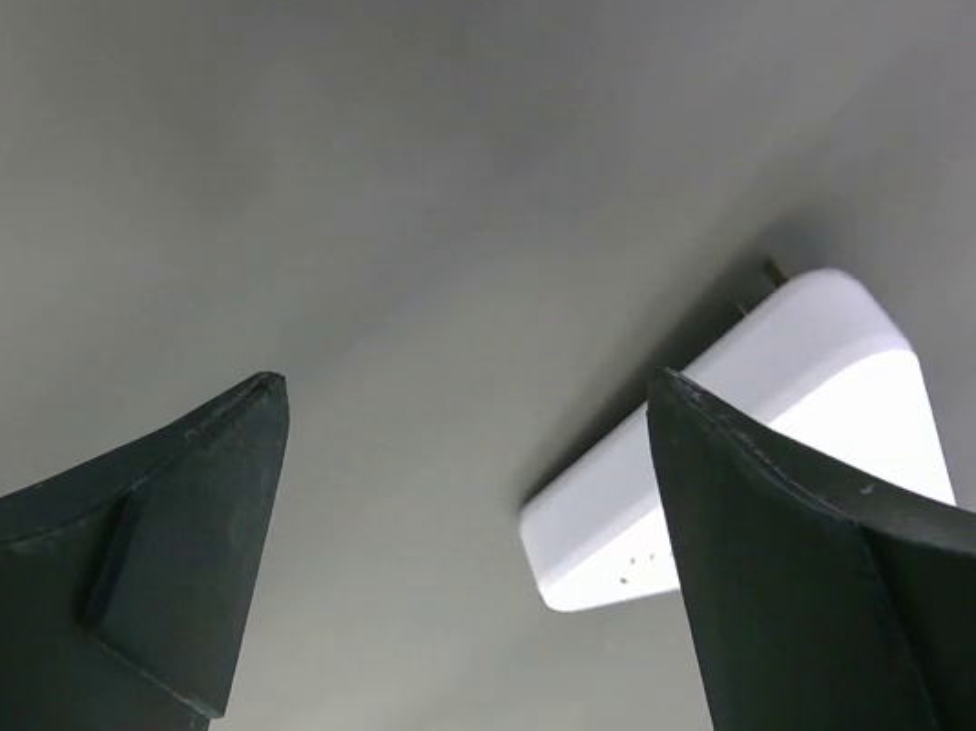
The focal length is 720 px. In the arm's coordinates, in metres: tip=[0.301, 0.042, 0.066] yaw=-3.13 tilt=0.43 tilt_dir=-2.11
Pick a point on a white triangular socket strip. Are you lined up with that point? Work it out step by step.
White triangular socket strip: pixel (818, 365)
Spot straight below the gripper: (422, 276)
Offset right in the image: about 0.091 m
Offset up in the image: about -0.012 m
Image right, in the arm's axes = (cos(yaw), sin(yaw)) = (cos(-3.13), sin(-3.13)) = (-1.000, -0.012)
Image up, in the arm's axes = (-sin(yaw), cos(yaw)) = (0.012, -1.000)
Move = offset right * image right + offset up * image up = 0.091 * (-1.000, -0.012) + (-0.012) * (0.012, -1.000) = (-0.091, 0.011) m
Target = tip + move = (0.301, 0.042) + (-0.091, 0.011) = (0.210, 0.053) m
Length of the move = sqrt((-0.091)^2 + 0.011^2) = 0.092 m
Lined up (within 0.02 m)? 0.092 >= 0.02, so no
